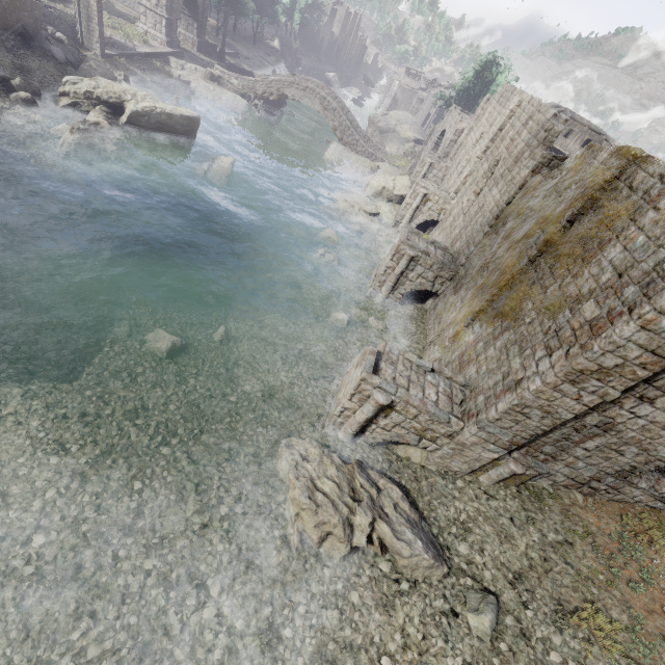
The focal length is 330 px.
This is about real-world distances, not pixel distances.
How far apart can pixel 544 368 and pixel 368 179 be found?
1168 inches

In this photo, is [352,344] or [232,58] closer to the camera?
[352,344]

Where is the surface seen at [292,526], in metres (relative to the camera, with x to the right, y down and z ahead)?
(-1.03, 4.97, 8.53)

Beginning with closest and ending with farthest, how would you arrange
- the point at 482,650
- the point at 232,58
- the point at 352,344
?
1. the point at 482,650
2. the point at 352,344
3. the point at 232,58

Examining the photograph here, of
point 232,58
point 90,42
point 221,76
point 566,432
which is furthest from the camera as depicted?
point 232,58

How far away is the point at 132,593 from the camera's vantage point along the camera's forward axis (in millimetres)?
6996

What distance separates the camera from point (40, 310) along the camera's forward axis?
36.7 ft

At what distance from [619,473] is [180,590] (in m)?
11.6

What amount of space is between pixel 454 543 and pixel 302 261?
50.4 ft

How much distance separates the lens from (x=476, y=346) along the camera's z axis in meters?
11.7

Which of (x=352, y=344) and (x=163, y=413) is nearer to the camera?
(x=163, y=413)

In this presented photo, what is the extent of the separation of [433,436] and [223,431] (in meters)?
6.44

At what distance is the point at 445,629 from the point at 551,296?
869 cm

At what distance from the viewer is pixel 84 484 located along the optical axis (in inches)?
321

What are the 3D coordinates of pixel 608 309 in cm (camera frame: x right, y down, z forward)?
(580, -49, 700)

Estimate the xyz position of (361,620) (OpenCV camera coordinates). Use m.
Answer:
(0.65, 6.54, 7.54)

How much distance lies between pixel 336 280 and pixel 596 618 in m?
16.0

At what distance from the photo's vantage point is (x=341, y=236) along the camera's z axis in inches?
910

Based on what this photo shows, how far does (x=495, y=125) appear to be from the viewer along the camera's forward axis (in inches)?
899

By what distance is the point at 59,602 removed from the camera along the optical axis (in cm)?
660

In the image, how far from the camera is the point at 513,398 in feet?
27.3

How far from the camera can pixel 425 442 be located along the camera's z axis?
10.2 m

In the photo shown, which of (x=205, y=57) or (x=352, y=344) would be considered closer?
(x=352, y=344)
